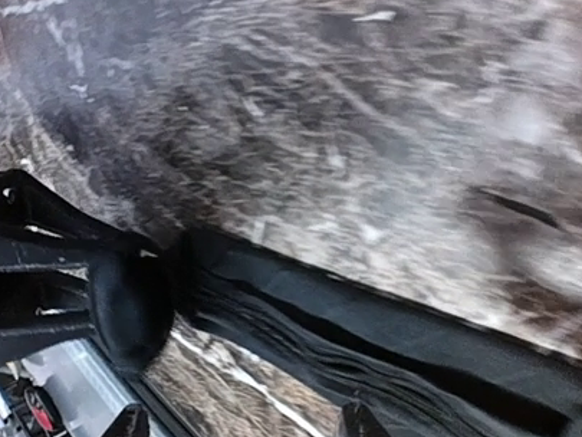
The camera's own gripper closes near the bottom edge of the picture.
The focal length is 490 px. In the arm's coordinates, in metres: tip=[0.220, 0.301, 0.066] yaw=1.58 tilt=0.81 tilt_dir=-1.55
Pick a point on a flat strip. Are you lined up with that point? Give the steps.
Flat strip: pixel (443, 364)
Where the gripper would land if lowered vertically: (388, 308)
Gap right in the image ≈ 0.020 m
Gap up in the image ≈ -0.008 m
Image right, in the arm's axes = (cos(yaw), sin(yaw)) = (cos(1.58), sin(1.58)) = (-0.009, 1.000)
Image up, in the arm's axes = (-sin(yaw), cos(yaw)) = (-1.000, -0.009)
Move = gap right * image right + gap up * image up = 0.020 * (-0.009, 1.000) + (-0.008) * (-1.000, -0.009) = (0.008, 0.020) m
Goal = tip + move = (0.220, 0.301) + (0.008, 0.020) = (0.228, 0.321) m
Length of the move = sqrt(0.008^2 + 0.020^2) = 0.022 m
Lined up (within 0.02 m)? 0.022 >= 0.02, so no
